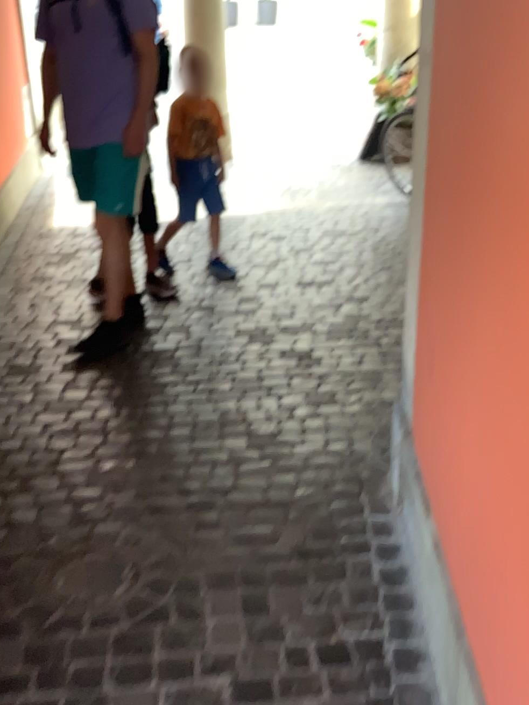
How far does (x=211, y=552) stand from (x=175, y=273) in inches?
99.9

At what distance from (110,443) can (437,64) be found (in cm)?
173

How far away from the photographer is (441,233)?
1.83m

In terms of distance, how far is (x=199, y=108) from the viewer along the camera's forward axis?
4.49 metres

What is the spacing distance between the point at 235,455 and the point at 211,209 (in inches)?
79.7

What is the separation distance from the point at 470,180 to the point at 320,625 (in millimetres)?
1140

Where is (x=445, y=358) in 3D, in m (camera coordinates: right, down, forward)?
(0.38, 0.01, 1.80)

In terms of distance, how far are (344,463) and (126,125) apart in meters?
1.59

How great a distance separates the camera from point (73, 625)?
6.91ft

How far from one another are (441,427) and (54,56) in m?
2.35

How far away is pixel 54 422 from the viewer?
10.2 ft

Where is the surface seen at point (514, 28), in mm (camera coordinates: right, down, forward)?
(361, -469, 1258)

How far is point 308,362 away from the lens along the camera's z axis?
357 centimetres

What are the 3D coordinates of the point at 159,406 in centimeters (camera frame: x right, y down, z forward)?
(-39, 20, 324)

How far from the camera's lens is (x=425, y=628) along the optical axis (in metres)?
1.92

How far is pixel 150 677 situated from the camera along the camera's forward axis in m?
1.95

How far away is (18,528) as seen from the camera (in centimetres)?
249

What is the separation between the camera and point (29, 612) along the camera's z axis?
2145 millimetres
